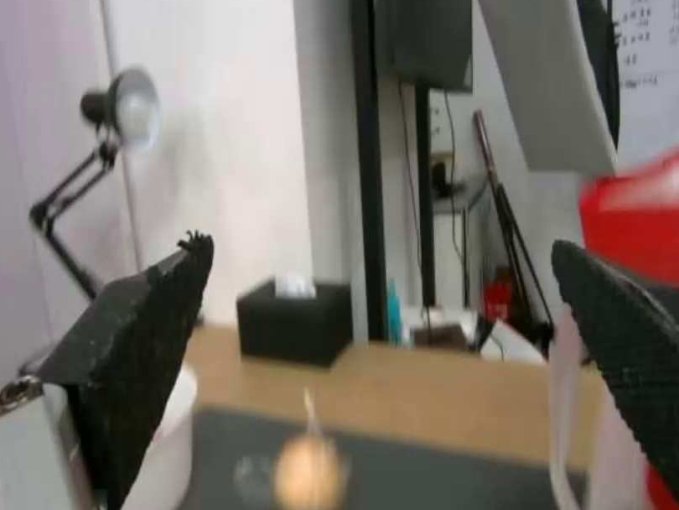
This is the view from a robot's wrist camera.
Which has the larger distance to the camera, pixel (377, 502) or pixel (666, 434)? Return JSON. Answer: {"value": "pixel (377, 502)"}
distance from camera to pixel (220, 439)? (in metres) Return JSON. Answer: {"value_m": 0.608}
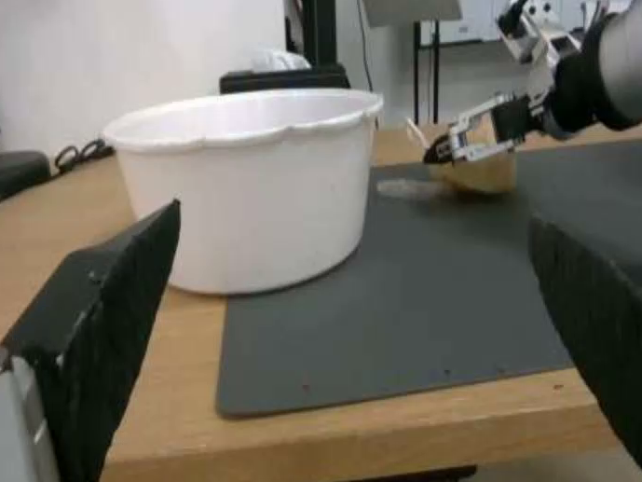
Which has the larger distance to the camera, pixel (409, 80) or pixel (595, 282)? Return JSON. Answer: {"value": "pixel (409, 80)"}
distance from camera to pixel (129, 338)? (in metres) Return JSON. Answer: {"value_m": 0.100}
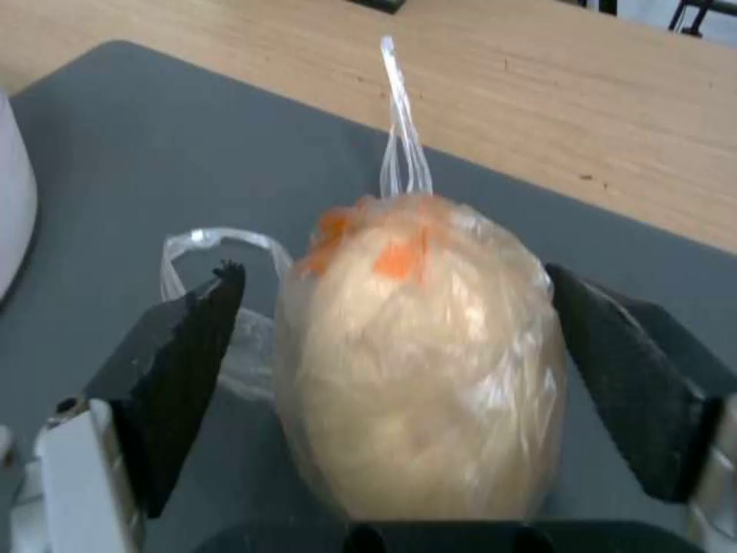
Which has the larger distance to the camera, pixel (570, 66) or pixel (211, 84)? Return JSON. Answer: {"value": "pixel (570, 66)"}
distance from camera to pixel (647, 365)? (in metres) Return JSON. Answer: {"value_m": 0.081}
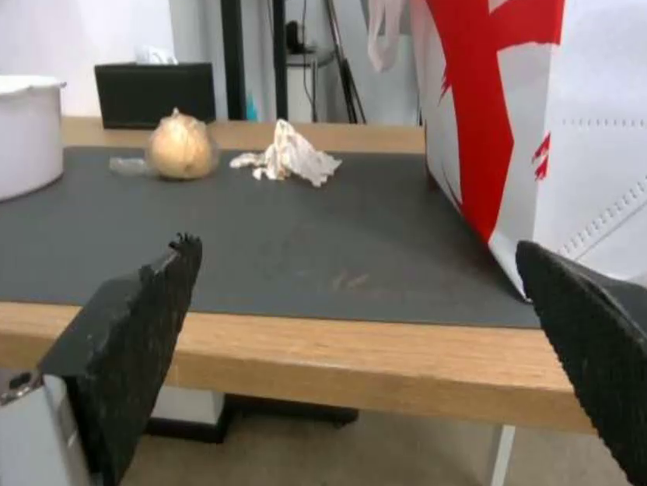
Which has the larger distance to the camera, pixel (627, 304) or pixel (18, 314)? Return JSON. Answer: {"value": "pixel (18, 314)"}
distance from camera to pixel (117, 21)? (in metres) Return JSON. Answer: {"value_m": 0.860}
